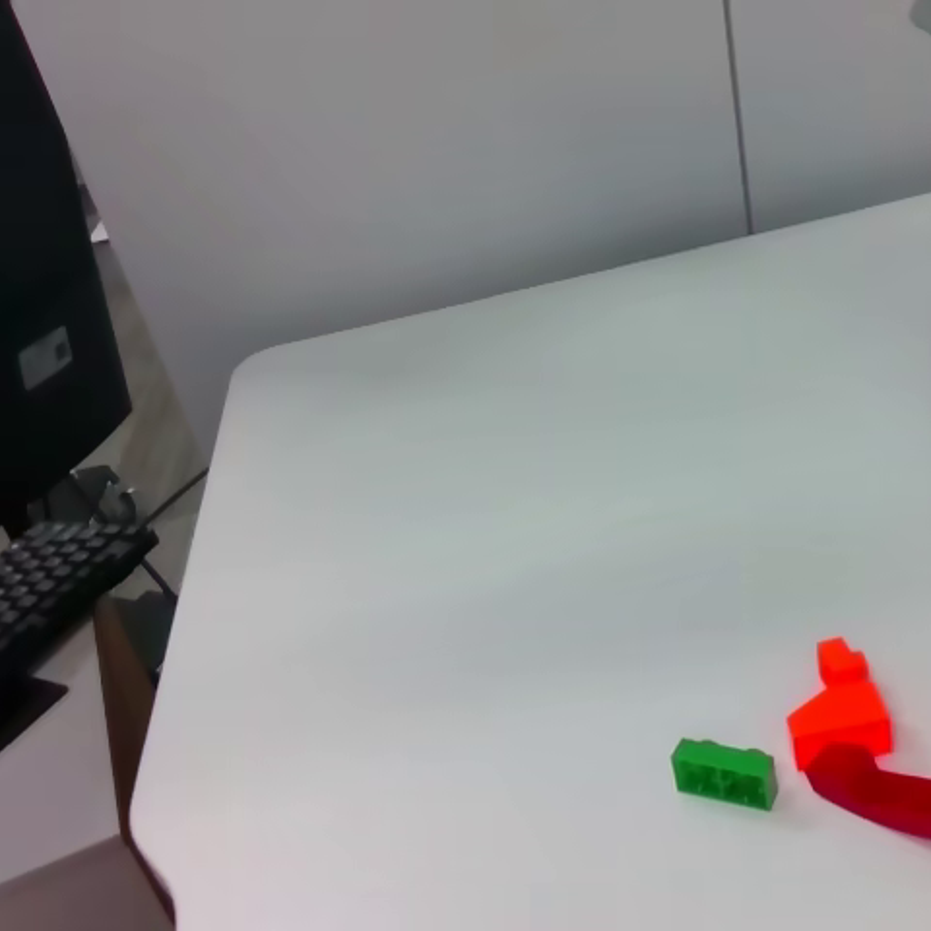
**Question:** Estimate how far the keyboard seen at (55, 573) lies from the green block seen at (708, 770) in the physical scene. Tell me briefly.
**Answer:** 69.6 centimeters or so.

**Question:** The green block: how long? Tell me briefly.
**Answer:** Approximately 3.4 centimeters.

**Question:** How wide should I open the fingers to get around the green block? Tell me briefly.
**Answer:** Best guess: 1.8 centimeters.

